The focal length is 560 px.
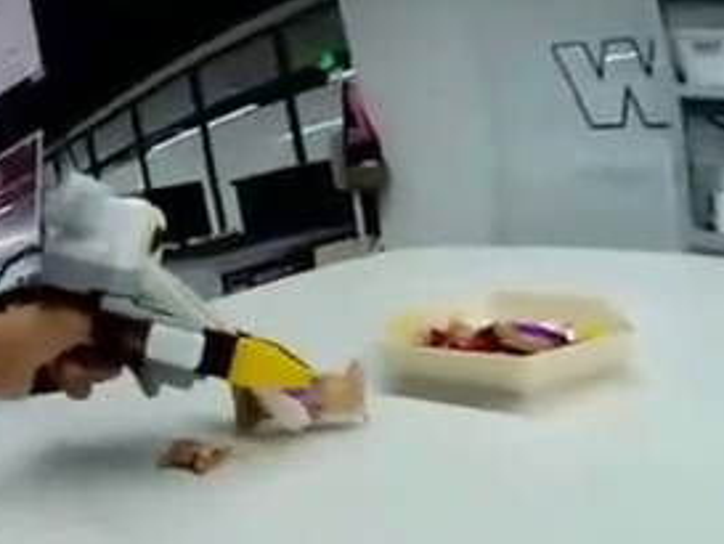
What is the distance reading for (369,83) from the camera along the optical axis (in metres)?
2.800

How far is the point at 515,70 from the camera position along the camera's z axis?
2548mm

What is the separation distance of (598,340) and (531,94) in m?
2.457

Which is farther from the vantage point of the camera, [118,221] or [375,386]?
[375,386]

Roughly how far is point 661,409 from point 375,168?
246.9cm

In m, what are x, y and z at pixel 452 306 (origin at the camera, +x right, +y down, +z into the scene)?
(0.088, 0.031, 0.539)

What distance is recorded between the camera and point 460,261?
3.477 feet

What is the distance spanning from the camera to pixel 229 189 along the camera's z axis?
4.036 m

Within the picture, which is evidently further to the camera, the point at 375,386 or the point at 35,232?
the point at 35,232

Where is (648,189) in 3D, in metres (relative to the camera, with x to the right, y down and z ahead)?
(0.624, -0.217, 1.105)

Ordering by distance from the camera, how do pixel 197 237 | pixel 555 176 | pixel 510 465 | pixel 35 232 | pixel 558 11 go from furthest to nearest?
1. pixel 197 237
2. pixel 558 11
3. pixel 555 176
4. pixel 35 232
5. pixel 510 465

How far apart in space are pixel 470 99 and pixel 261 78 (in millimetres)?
1730

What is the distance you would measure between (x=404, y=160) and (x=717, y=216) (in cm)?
150.6

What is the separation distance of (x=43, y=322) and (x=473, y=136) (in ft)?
8.379

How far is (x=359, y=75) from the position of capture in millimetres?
2816

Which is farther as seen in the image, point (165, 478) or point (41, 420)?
point (41, 420)

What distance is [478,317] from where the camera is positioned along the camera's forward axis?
53.5cm

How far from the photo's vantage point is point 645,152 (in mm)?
1106

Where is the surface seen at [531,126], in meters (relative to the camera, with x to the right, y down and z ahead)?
(0.823, -0.738, 2.566)

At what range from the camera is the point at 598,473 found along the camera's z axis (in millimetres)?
254

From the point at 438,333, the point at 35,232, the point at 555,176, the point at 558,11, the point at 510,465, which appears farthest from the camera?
the point at 558,11

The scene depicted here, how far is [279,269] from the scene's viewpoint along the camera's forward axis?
2571 mm

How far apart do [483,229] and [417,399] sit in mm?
2392
